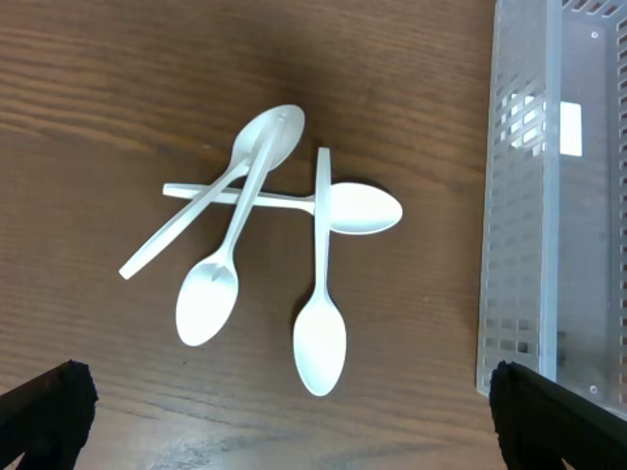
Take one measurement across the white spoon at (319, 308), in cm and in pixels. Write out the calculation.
Actual size: about 16.8 cm
Edge pixels: (319, 150), (319, 394)
Size in the image = 394 - 150 = 244 px
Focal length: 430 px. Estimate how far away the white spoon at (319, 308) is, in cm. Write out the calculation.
Depth = focal length * actual size / size in the image = 430 * 16.8 / 244 = 29.6 cm
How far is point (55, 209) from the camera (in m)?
0.29
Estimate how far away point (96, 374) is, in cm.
27.7
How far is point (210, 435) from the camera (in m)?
0.28
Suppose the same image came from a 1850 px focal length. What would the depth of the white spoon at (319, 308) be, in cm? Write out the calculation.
Depth = focal length * actual size / size in the image = 1850 * 16.8 / 244 = 127.4 cm
